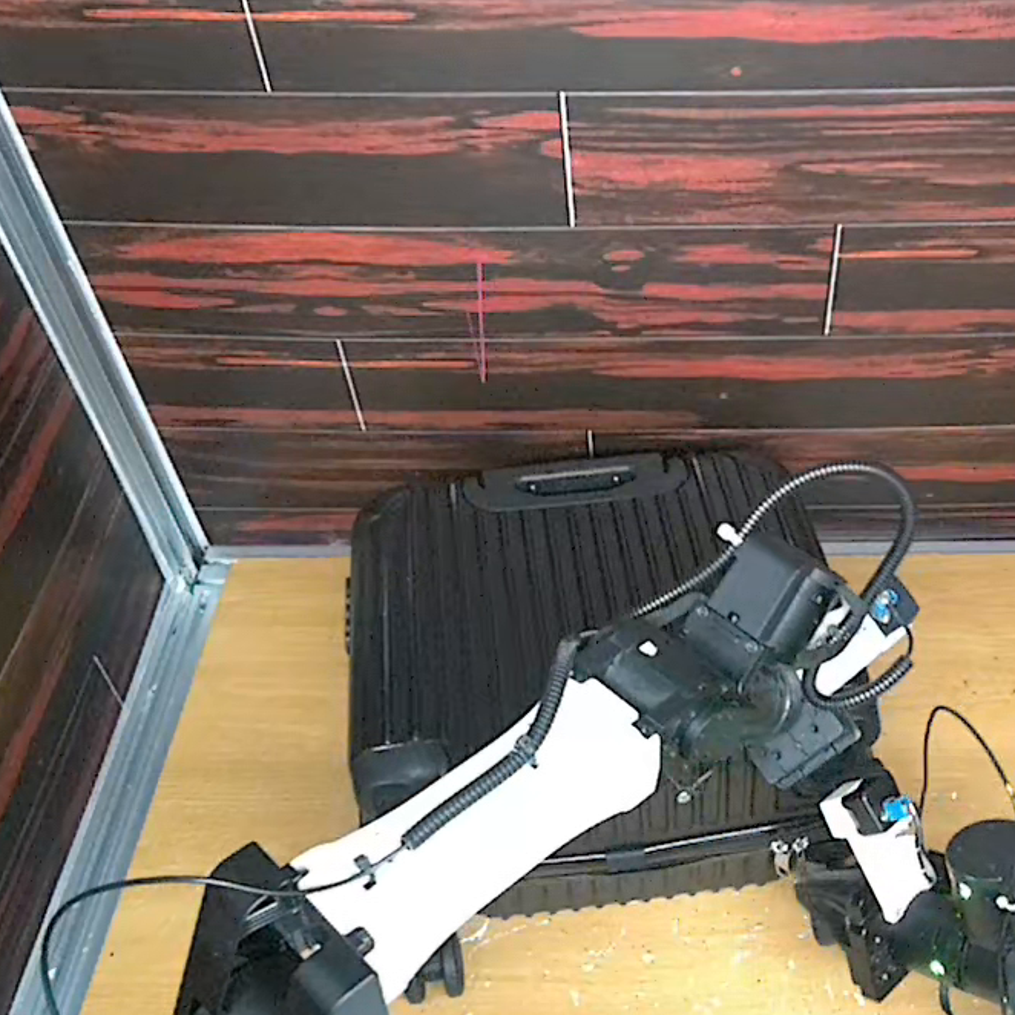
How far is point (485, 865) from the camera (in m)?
0.507
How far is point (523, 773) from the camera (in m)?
0.528
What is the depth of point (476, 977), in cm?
92.4
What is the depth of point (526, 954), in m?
0.931
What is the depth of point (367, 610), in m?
0.895
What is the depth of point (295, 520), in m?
1.244
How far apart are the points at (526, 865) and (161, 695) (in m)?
0.746
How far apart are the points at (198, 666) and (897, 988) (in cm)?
77.0
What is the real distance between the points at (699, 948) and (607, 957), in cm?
7.7
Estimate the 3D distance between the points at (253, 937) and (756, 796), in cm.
42.6
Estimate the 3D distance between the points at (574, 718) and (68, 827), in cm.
72.2
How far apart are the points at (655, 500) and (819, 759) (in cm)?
32.2
